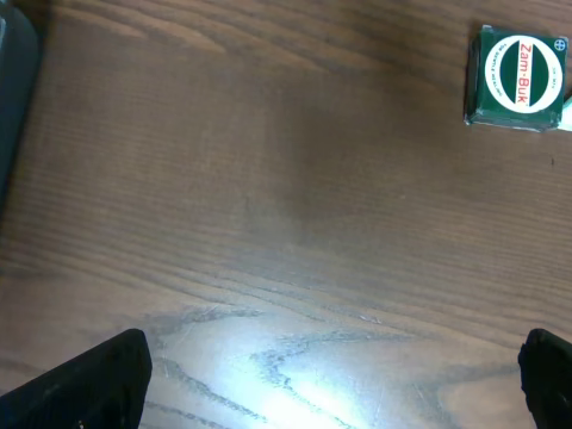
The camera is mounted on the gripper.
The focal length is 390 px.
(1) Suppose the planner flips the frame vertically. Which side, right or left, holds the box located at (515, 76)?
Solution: right
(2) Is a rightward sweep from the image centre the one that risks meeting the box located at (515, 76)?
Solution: yes
